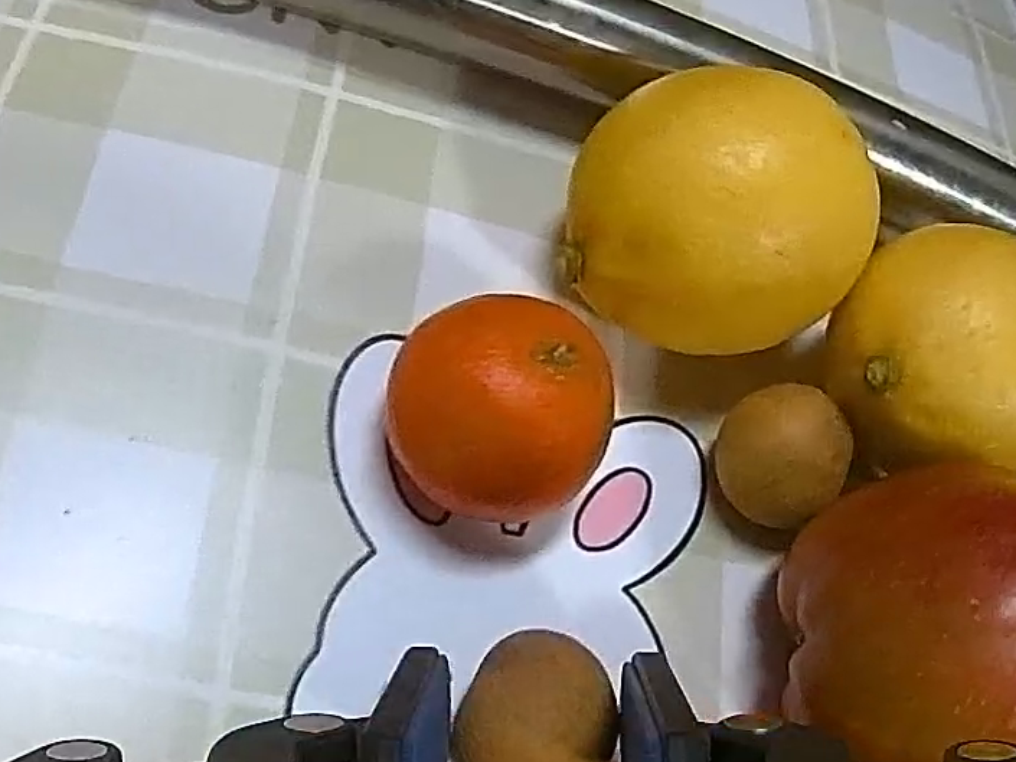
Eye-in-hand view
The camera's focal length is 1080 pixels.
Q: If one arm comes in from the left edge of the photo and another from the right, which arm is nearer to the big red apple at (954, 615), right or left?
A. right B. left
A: A
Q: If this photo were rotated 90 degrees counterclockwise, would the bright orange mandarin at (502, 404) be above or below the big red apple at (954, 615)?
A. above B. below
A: B
